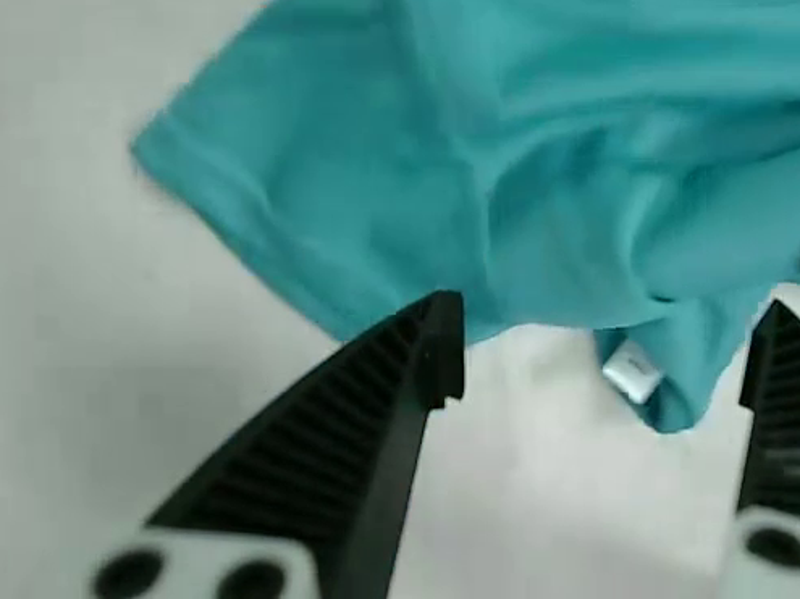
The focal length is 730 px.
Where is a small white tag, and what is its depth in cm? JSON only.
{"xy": [632, 378], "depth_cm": 24.1}
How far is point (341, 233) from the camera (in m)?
0.233
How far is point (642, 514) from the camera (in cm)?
25.6
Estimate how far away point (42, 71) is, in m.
0.225
